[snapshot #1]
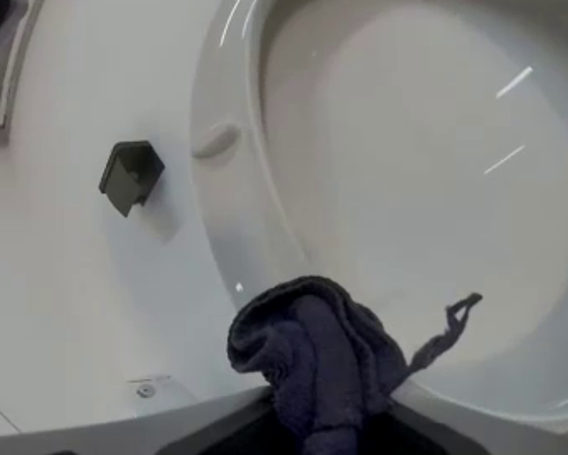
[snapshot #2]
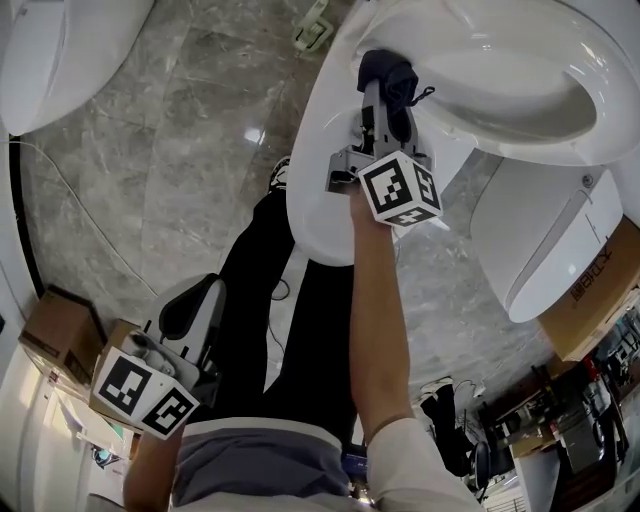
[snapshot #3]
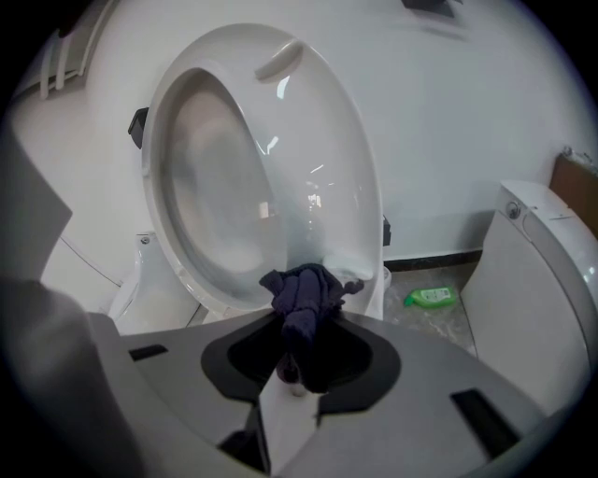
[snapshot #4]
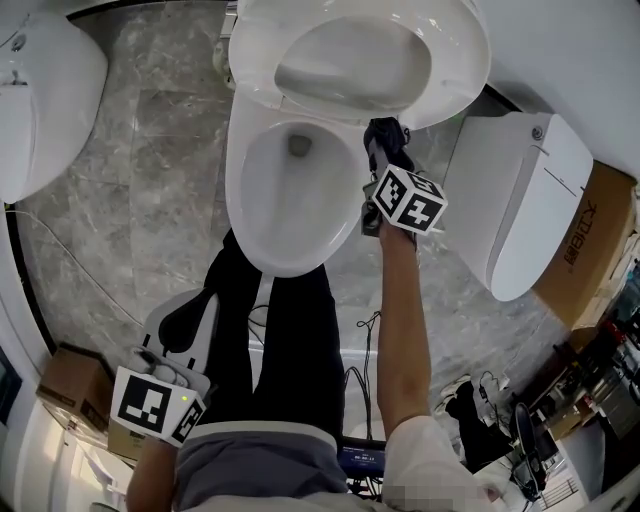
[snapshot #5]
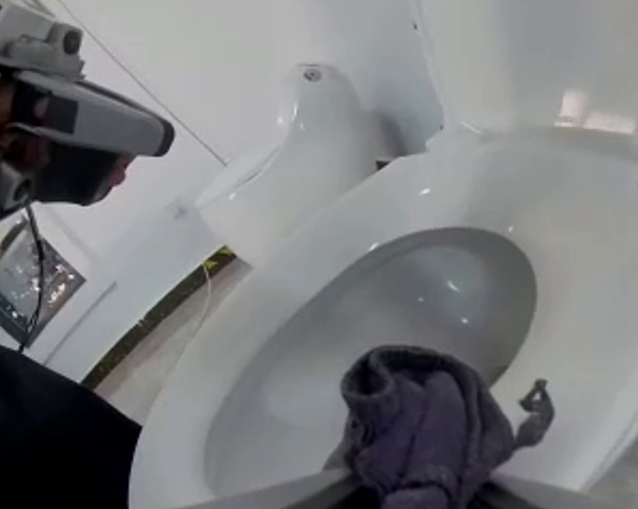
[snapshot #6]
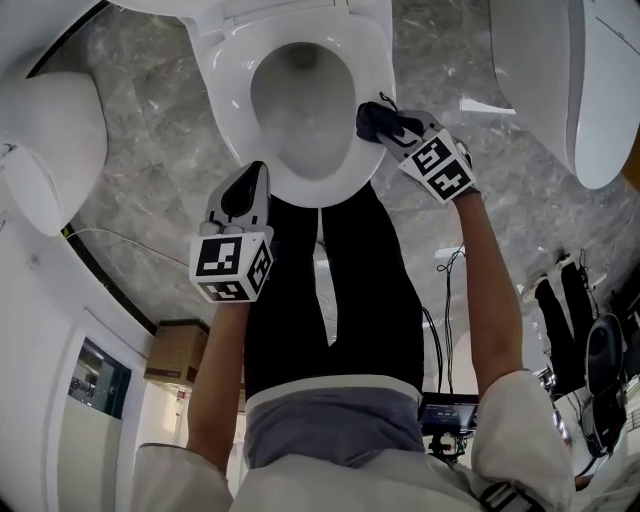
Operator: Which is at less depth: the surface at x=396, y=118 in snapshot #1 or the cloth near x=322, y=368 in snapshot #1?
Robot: cloth near x=322, y=368 in snapshot #1
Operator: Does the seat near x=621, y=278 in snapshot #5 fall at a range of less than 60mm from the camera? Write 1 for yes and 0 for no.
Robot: 0
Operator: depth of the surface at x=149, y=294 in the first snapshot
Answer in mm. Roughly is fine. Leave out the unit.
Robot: 885
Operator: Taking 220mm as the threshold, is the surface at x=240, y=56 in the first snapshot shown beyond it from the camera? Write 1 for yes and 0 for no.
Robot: 0
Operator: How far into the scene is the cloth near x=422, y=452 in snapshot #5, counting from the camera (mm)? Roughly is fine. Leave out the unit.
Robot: 80
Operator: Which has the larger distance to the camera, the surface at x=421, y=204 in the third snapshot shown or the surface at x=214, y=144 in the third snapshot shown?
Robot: surface at x=421, y=204 in the third snapshot shown
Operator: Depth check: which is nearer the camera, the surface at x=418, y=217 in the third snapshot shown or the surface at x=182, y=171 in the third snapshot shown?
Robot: surface at x=182, y=171 in the third snapshot shown
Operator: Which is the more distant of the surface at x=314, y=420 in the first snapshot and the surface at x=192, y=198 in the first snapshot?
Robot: surface at x=192, y=198 in the first snapshot
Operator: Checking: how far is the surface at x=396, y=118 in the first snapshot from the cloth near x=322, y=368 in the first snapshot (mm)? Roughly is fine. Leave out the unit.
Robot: 149
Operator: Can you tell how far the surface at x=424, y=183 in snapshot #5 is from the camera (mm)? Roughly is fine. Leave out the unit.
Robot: 332
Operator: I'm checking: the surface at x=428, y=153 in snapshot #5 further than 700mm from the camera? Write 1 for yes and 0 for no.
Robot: 0
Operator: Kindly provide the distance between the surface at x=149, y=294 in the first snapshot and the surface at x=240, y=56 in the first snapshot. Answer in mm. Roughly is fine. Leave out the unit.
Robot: 929
